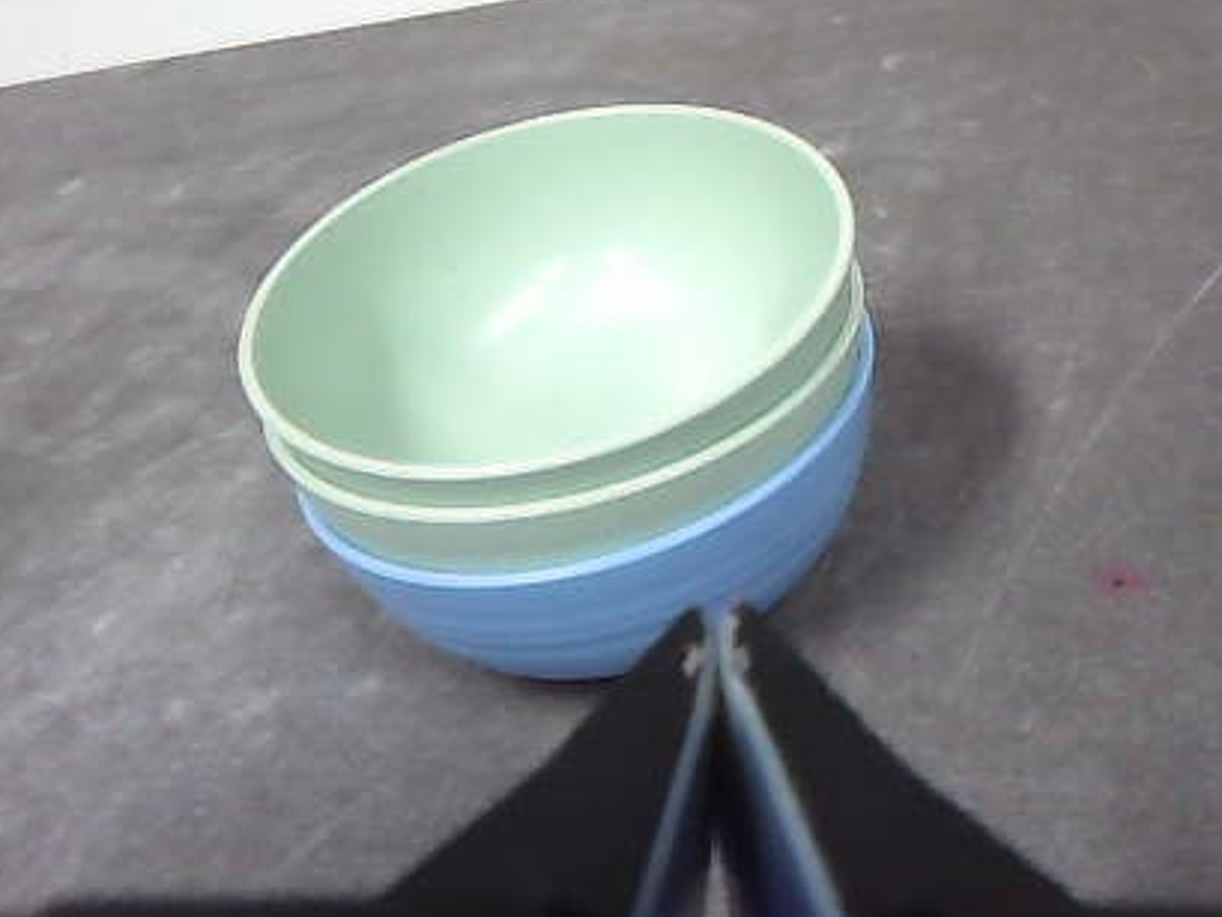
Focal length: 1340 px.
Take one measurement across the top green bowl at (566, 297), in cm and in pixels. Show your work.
Real size ≈ 12.6 cm
Opposite edges: (243, 383), (849, 231)
Size in pixels = √((849 - 243)² + (383 - 231)²) = 625 px
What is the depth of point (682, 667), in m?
0.113
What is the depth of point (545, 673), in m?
0.286
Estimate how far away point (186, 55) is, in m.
0.844
